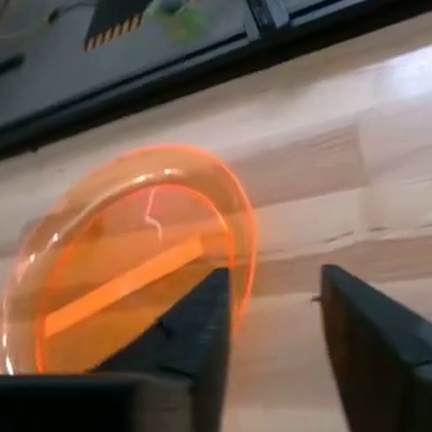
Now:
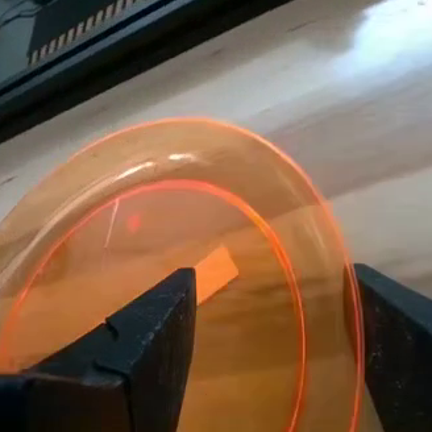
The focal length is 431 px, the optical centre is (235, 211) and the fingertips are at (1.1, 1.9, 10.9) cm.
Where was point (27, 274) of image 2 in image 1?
[75, 234]
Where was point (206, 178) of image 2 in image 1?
[191, 185]
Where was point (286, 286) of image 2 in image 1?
[227, 257]
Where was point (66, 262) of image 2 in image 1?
[101, 229]
